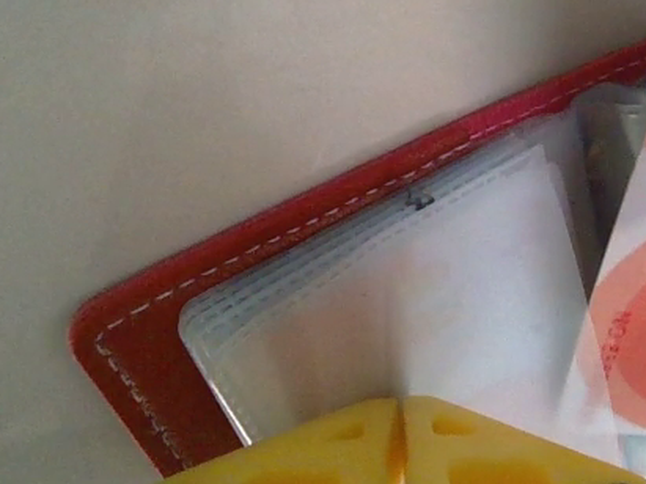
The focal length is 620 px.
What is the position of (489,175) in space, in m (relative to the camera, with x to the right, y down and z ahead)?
(0.023, -0.009, 0.083)

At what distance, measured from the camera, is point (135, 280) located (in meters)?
0.079

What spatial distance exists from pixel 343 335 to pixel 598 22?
0.060m

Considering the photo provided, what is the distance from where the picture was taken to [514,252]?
0.087 metres

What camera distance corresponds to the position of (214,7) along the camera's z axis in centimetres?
6.9

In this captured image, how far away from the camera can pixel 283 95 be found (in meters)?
0.076

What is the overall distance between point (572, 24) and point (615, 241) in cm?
3.3

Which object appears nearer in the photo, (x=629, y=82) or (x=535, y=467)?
(x=535, y=467)

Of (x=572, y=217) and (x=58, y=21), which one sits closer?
(x=58, y=21)

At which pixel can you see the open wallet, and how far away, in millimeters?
(140, 346), 80 millimeters

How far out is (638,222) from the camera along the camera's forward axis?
0.078 meters

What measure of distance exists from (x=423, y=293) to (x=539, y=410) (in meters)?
0.034

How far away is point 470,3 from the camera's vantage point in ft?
0.261

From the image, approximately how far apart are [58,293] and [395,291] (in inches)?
1.63

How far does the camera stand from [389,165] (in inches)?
3.23

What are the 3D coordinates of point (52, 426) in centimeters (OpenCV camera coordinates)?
(-3.4, 2.3, 8.4)

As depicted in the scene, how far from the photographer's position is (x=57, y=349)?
0.262ft
